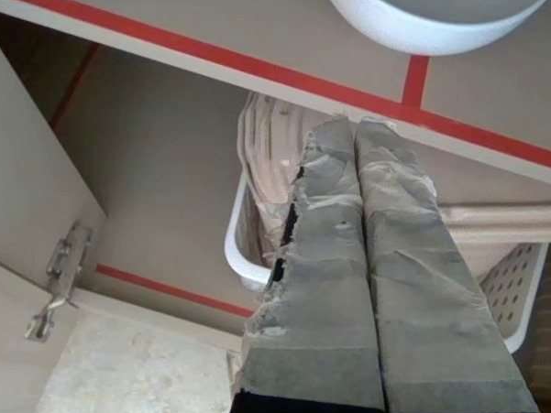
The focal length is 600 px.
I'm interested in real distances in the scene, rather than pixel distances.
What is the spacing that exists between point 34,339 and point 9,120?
0.25 metres

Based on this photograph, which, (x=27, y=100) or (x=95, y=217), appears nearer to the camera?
(x=27, y=100)

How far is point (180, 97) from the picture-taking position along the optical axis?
0.74 meters

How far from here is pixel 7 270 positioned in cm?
44.7

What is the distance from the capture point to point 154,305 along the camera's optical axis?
0.66m

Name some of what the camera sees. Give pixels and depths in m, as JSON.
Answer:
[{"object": "basket", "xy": [523, 287], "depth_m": 0.502}]

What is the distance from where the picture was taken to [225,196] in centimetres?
70.2

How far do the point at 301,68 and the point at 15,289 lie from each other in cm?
30.8

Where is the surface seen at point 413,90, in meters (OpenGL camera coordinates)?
(0.068, 0.058, -0.290)

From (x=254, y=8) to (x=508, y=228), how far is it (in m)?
0.21

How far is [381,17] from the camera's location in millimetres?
236

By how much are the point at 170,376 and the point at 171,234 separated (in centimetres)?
17.1

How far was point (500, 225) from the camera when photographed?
1.232ft

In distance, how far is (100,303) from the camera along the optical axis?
0.62m

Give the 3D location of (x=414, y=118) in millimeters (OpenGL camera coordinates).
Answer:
(68, 43, -287)

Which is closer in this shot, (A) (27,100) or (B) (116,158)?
(A) (27,100)

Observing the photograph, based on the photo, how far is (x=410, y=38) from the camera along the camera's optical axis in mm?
246

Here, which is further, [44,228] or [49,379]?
[49,379]
